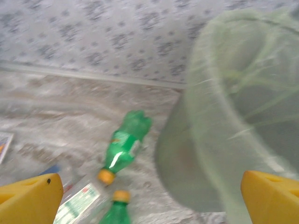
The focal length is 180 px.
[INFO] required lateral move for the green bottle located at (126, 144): left
